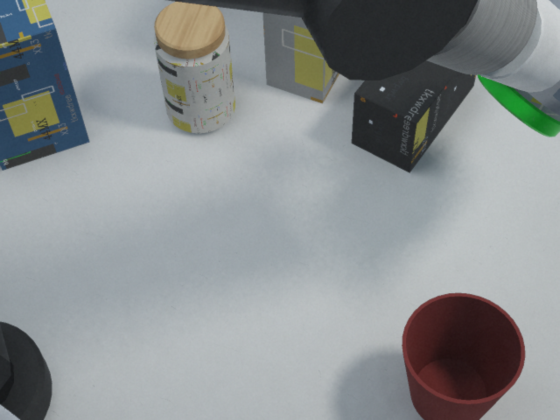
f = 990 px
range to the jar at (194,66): 87.8 cm
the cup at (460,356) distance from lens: 81.6 cm
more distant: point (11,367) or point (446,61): Point (11,367)
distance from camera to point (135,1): 106.6 cm
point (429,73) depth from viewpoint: 90.1 cm
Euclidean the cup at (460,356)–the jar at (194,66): 33.9 cm
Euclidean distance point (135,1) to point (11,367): 45.1 cm
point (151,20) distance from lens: 104.9 cm
